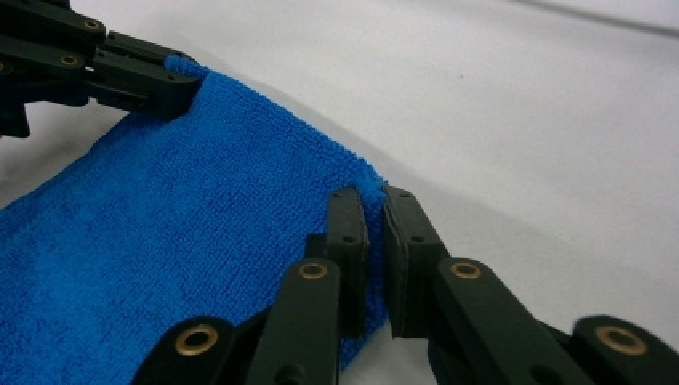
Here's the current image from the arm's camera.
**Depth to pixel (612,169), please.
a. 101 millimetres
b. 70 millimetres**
a

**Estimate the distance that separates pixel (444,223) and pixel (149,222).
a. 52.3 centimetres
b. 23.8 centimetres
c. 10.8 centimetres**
c

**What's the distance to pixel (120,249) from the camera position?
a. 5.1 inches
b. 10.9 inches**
a

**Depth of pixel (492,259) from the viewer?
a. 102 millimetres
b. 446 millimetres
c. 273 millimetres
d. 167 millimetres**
a

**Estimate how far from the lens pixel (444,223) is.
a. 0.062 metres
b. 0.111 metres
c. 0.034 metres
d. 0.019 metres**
b

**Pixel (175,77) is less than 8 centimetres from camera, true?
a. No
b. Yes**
a

